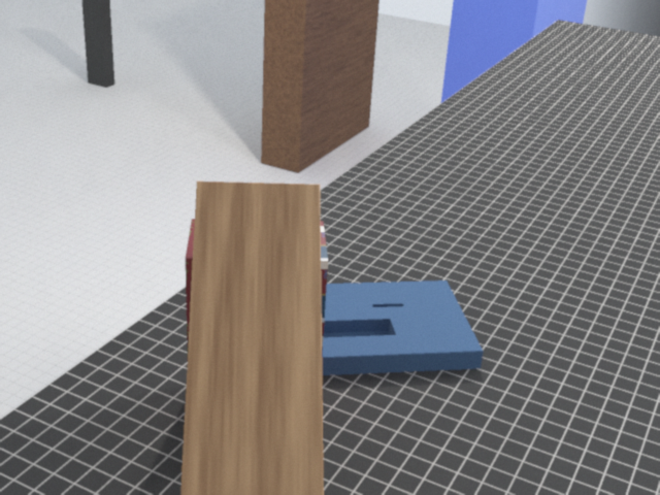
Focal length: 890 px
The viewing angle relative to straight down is 62°.
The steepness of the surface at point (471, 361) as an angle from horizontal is 90°.
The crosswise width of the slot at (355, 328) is 20 millimeters.
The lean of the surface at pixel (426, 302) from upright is 90°.
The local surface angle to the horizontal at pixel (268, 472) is 38°.
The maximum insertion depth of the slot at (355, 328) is 10 millimeters.
